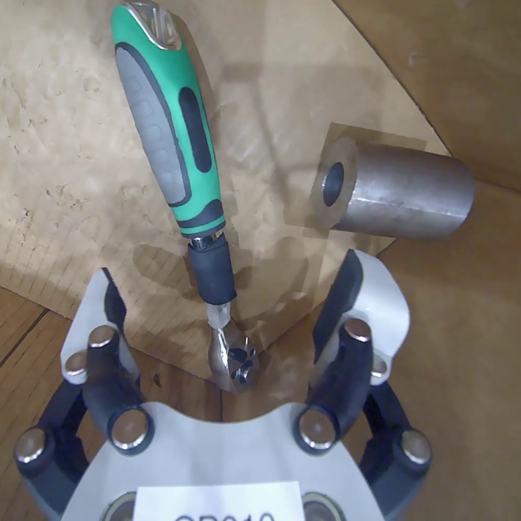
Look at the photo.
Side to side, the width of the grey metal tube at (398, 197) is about 3.8 cm.
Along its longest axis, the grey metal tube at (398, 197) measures 6.6 cm.
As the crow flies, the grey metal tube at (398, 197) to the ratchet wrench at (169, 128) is 9.2 cm.
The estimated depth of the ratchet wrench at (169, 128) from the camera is 8.9 cm.
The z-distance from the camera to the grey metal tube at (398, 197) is 9.7 cm.
